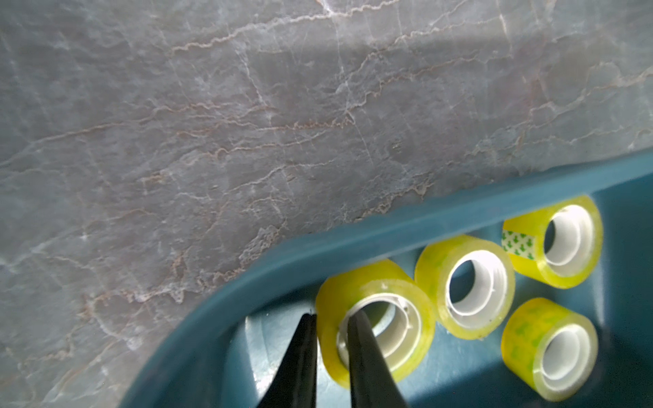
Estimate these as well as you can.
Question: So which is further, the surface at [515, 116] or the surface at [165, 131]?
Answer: Farther: the surface at [515, 116]

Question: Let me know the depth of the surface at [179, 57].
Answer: 9 centimeters, roughly.

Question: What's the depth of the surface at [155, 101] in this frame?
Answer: Roughly 9 centimeters from the viewpoint.

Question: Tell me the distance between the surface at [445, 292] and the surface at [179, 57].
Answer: Estimated: 15 centimeters.

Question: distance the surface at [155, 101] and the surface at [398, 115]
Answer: My estimate is 11 centimeters.

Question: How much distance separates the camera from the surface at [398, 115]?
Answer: I'd estimate 12 centimeters.

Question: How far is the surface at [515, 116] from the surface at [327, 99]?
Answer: Close to 11 centimeters.

